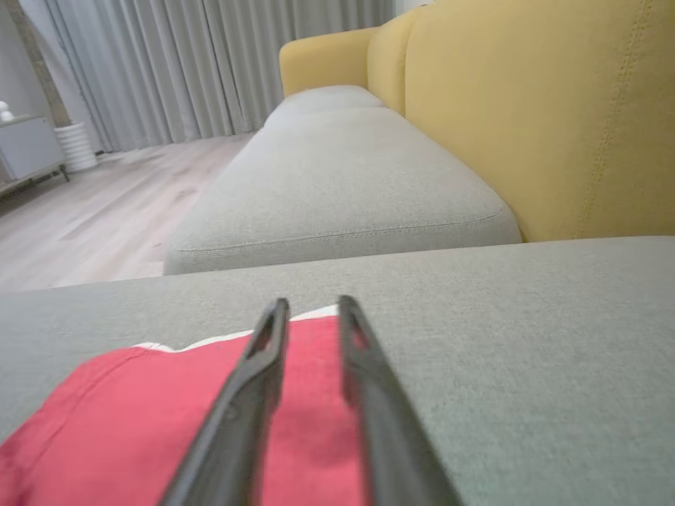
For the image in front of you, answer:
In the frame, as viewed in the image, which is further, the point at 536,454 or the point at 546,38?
the point at 546,38

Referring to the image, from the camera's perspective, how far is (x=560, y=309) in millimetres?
254

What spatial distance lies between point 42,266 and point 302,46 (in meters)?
2.110

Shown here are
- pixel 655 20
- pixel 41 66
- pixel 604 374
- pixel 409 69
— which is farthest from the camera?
pixel 41 66

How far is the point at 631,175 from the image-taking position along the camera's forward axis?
0.427 meters

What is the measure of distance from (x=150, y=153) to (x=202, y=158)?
81.3 centimetres

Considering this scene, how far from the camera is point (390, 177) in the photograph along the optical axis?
1.992 ft

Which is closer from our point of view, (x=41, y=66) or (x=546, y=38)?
(x=546, y=38)

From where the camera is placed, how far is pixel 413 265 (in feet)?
1.100

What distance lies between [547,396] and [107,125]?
4.162 meters

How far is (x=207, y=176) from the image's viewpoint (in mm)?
2196

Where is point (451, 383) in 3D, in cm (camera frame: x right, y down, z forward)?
(6.5, 7.5, 19.8)

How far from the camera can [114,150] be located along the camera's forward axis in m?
3.437

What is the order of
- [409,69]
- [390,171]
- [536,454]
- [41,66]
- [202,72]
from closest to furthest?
1. [536,454]
2. [390,171]
3. [409,69]
4. [41,66]
5. [202,72]

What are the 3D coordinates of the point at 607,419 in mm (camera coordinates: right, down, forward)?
(135, 83, 174)

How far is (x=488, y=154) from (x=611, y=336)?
0.512 m

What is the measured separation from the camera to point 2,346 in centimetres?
26.8

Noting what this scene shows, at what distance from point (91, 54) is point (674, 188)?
4096 millimetres

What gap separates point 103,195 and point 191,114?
1.611m

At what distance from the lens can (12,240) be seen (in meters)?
1.579

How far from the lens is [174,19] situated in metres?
3.010

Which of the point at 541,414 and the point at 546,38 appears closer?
the point at 541,414

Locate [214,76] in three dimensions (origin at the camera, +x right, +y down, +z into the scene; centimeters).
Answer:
(-114.1, -162.2, 323.9)
